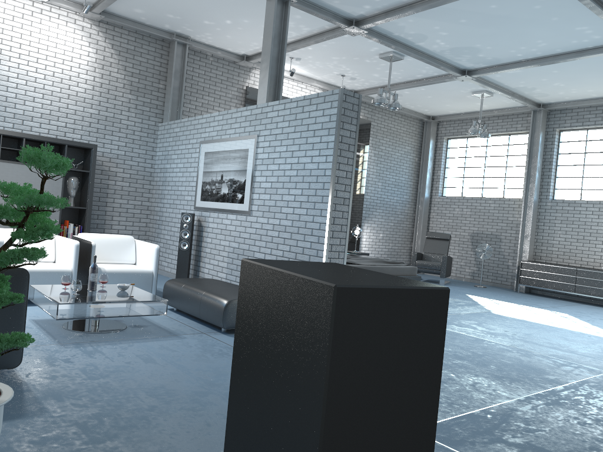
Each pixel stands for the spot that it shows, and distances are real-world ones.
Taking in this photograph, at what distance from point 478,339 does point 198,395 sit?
352 centimetres

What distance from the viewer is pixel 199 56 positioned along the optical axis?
9.30 m

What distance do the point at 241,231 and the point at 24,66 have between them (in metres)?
4.10

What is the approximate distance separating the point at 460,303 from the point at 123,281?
5.20 metres

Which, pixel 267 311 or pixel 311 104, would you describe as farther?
pixel 311 104

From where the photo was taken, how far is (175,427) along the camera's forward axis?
2.64m

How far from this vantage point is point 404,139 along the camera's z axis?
12944mm

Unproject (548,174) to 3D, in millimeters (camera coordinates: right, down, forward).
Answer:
(5227, -1090, 11050)

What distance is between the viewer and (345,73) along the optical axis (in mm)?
10103

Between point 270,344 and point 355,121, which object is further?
point 355,121

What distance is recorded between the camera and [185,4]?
7.44 m

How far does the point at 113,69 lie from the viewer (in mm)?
8358

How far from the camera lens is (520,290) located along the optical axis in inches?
439

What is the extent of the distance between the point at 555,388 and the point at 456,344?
1321 millimetres

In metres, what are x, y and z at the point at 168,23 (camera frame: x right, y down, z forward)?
(-2.10, -3.21, 8.27)

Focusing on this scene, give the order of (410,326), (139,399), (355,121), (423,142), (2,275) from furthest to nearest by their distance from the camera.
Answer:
(423,142), (355,121), (139,399), (2,275), (410,326)

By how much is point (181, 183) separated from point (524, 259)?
739 centimetres

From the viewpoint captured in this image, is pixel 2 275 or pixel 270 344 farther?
pixel 2 275

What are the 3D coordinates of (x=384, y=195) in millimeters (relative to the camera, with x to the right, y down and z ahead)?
(2000, -733, 12627)

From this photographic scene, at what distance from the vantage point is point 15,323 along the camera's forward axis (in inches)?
123

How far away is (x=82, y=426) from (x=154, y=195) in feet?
21.8

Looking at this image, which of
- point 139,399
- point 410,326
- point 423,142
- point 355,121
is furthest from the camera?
point 423,142

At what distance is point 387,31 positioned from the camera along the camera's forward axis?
775 centimetres
